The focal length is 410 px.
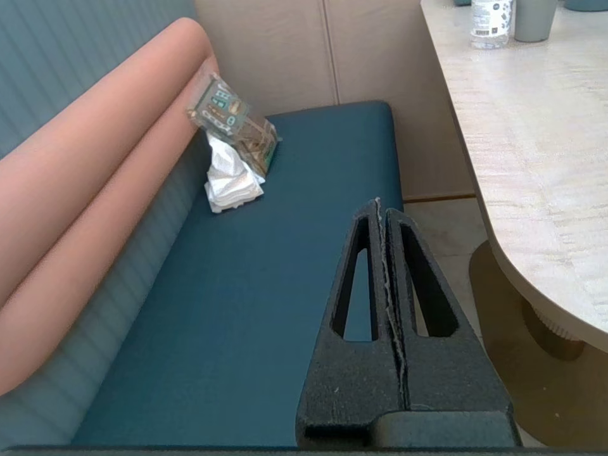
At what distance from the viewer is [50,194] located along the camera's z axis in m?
0.629

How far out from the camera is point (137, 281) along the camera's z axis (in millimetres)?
867

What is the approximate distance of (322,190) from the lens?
102.8cm

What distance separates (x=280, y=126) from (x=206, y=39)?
33.4cm

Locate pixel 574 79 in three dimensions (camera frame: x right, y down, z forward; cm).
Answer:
(40.7, -22.4, 57.0)

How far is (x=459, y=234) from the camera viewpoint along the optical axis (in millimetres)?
1488

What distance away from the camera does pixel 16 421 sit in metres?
0.588

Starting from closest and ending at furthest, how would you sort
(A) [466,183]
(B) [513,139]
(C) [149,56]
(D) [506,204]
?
1. (D) [506,204]
2. (B) [513,139]
3. (C) [149,56]
4. (A) [466,183]

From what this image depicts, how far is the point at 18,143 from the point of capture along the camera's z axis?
622 millimetres

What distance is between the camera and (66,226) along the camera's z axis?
65.7 cm

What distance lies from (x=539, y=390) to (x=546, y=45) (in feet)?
2.619

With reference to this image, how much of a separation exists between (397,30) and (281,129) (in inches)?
19.37

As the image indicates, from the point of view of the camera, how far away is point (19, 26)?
0.646m

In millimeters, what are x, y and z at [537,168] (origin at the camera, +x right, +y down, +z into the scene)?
(259, -66, 425)

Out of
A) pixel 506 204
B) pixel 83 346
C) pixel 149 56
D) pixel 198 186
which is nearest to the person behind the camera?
pixel 506 204

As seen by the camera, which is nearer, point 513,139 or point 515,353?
point 513,139

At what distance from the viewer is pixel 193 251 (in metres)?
0.950

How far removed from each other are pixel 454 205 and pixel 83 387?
1.388 m

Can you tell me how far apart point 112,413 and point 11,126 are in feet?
1.504

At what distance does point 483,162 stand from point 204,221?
73.5 centimetres

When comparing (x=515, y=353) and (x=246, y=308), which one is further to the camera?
(x=515, y=353)

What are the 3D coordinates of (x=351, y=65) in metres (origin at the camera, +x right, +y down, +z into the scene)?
(0.167, -0.557, 1.386)

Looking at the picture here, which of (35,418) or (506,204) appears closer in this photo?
(506,204)
